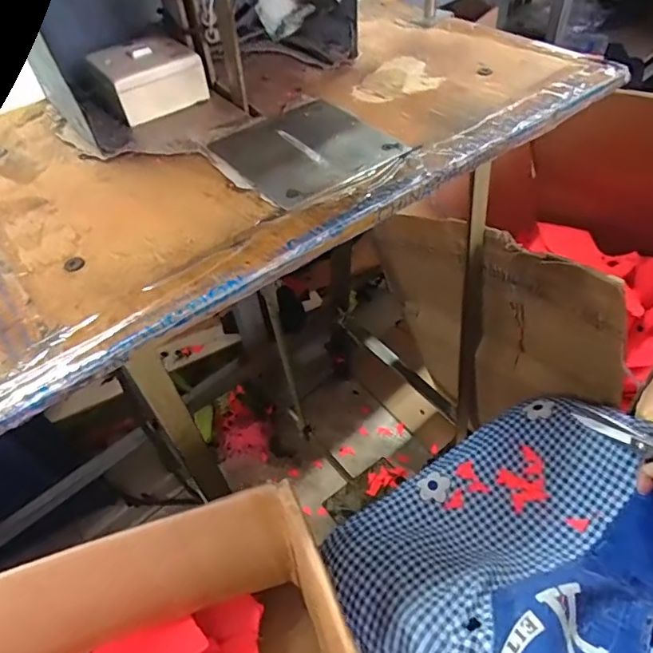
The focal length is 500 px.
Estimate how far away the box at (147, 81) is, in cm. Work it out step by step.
Opposite edges: (94, 93), (201, 58)
Actual span ≈ 11.1 cm
Span in the image = √((201 - 94)² + (93 - 58)²) = 113 px
Depth = focal length · actual span / span in the image = 500 · 11.1 / 113 = 49.1 cm
